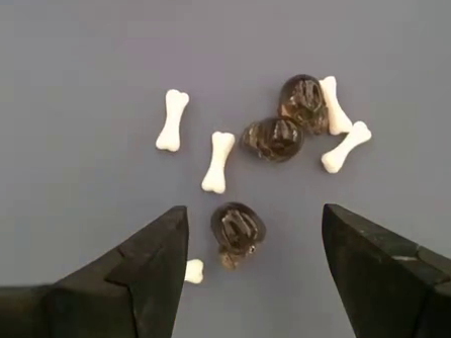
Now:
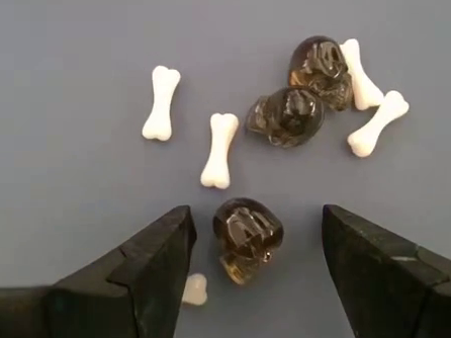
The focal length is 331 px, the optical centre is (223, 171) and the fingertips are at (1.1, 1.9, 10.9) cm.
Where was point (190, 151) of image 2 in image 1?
[194, 160]
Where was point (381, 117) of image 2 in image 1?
[349, 142]
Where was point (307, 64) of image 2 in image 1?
[294, 98]
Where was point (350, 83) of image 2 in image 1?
[326, 114]
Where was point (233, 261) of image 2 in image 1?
[225, 251]
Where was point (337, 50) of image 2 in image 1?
[317, 87]
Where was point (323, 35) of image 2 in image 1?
[307, 74]
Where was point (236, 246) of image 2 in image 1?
[227, 240]
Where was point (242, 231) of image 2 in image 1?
[233, 229]
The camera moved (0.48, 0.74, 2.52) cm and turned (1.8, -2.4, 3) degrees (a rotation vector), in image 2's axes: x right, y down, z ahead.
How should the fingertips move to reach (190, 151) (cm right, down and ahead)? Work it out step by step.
Same point in image 1: (194, 160)
Lens distortion: small
Without the rotation = (194, 160) rotated by (-1.8, 2.4, -3) degrees = (208, 172)
Disparity in y = 172 - 151 = 21 px
Pixels from centre = 172 - 171 = 1 px
Depth = (focal length × move down - pixels from centre × move ahead) / disparity = (331 × 0.74 - 1 × 2.52) / 21 = (244.94 - 2.52) / 21 = 242.42 / 21 = 11.5 cm
Right of the camera = (x - centre x) × depth / focal length = (190 - 223) × 11.5 / 331 = -1.1 cm
Down from the camera = (y - centre y) × depth / focal length = (151 - 171) × 11.5 / 331 = -0.7 cm
Offset = (right, down, depth) - fingertips = (-1.1, -0.7, 11.5) - (1.1, 1.9, 10.9) = (-2.2, -2.6, 0.6) cm
Between the fingers? no
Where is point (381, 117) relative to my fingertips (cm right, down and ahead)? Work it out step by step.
Same point in image 1: (349, 142)
Lens distortion: small
Without the rotation = (349, 142) rotated by (-1.8, 2.4, -3) degrees = (363, 145)
Disparity in y = 145 - 117 = 28 px
Pixels from centre = 145 - 171 = -26 px
Depth = (focal length × move down - pixels from centre × move ahead) / disparity = (331 × 0.74 - (-26) × 2.52) / 28 = (244.94 - (-65.52)) / 28 = 310.46 / 28 = 11.1 cm
Right of the camera = (x - centre x) × depth / focal length = (381 - 223) × 11.1 / 331 = 5.3 cm
Down from the camera = (y - centre y) × depth / focal length = (117 - 171) × 11.1 / 331 = -1.8 cm
Offset = (right, down, depth) - fingertips = (5.3, -1.8, 11.1) - (1.1, 1.9, 10.9) = (4.2, -3.7, 0.2) cm
Between the fingers? no
